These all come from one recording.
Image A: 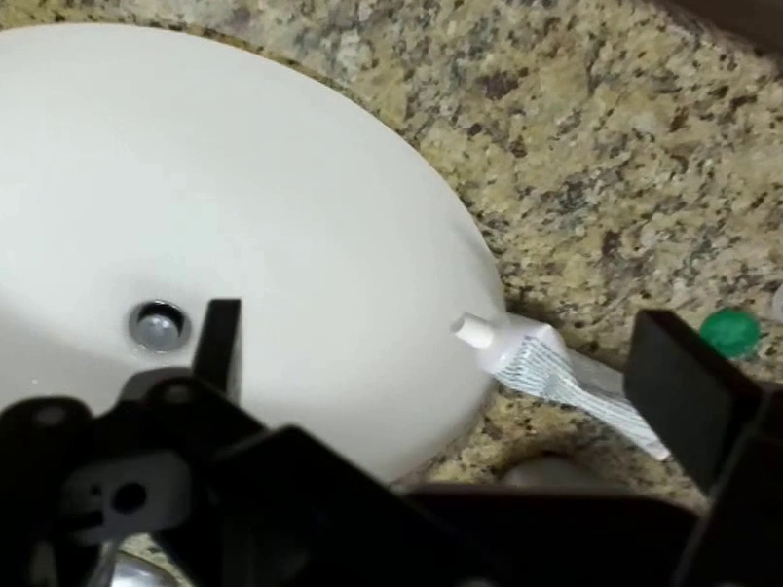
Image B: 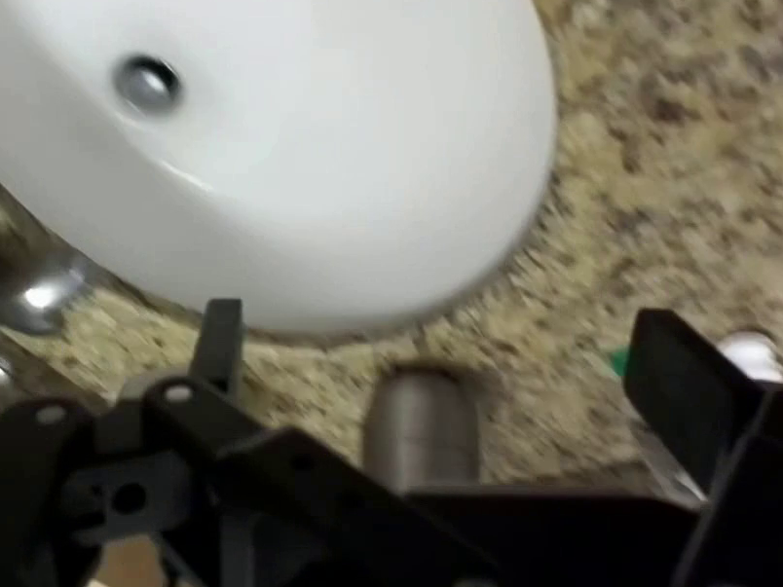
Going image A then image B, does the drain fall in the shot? no
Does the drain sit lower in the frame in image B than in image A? no
